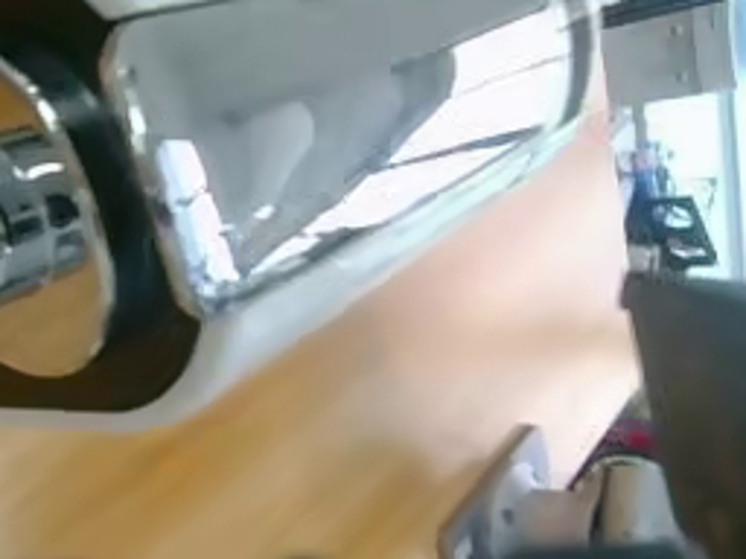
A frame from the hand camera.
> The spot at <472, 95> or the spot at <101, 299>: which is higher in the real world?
the spot at <472, 95>
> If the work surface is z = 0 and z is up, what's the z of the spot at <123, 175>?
20.1 cm
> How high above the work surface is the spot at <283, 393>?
0.0 cm
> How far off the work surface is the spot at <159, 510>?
0.0 cm
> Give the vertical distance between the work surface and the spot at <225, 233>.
21.3 cm
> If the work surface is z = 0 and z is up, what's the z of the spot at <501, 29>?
22.0 cm
